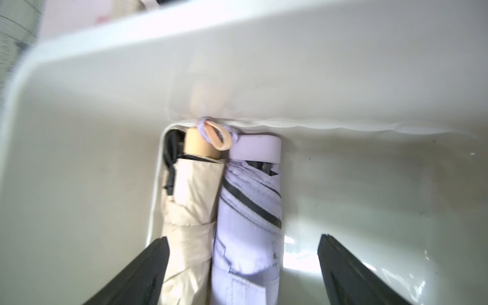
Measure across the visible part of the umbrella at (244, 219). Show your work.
Physical size ≈ 5.9 cm
Edge pixels: (217, 218), (281, 222)
Size in pixels = √((281 − 217)² + (222 − 218)²) = 64 px
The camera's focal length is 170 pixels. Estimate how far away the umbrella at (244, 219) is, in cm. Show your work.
Depth = focal length × physical size / size in pixels = 170 × 5.9 / 64 = 15.7 cm
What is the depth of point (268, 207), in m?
0.149
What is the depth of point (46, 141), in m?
0.107
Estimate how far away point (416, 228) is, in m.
0.142
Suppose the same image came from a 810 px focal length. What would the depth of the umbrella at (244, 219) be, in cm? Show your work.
Depth = focal length × physical size / size in pixels = 810 × 5.9 / 64 = 74.7 cm
